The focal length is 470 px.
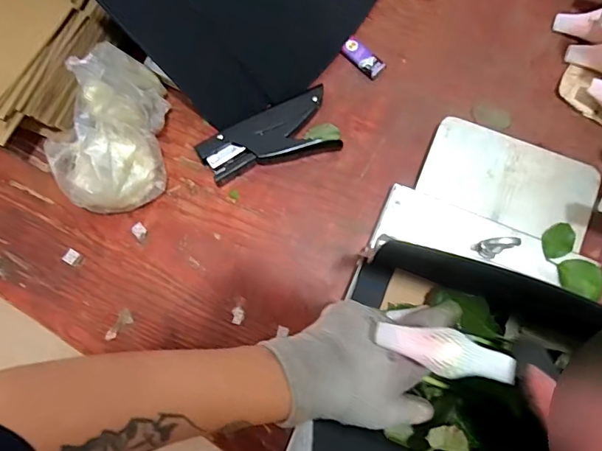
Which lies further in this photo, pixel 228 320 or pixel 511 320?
pixel 228 320

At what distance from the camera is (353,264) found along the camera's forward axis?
0.491 meters

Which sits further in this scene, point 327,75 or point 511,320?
point 327,75

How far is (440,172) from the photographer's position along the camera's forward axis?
49.4 centimetres

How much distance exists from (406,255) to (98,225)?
33.1 cm

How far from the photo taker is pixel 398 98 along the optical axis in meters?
0.537

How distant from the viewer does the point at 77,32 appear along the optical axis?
18.74 inches

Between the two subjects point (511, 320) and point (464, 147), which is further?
point (464, 147)

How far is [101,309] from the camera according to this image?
49.5 cm

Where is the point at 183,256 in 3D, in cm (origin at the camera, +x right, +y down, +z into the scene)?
(-12.6, 3.3, 50.2)

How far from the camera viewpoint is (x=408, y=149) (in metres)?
0.517

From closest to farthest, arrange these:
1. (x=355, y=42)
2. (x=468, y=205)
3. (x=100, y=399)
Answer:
(x=100, y=399), (x=468, y=205), (x=355, y=42)

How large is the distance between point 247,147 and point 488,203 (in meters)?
0.259

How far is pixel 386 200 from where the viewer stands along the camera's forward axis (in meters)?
0.496

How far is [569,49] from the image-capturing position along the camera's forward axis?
528 mm

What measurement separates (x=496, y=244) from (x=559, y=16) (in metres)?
0.298

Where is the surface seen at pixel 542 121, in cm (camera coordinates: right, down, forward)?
(27.2, -11.7, 52.9)

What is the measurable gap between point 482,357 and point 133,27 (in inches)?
16.22

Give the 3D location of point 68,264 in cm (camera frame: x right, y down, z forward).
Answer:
(-24.9, 4.2, 50.6)

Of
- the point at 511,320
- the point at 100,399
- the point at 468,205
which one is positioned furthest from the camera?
the point at 468,205

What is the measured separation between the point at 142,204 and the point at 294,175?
6.56 inches

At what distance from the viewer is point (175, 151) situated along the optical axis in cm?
52.4

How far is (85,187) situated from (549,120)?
49.2 cm
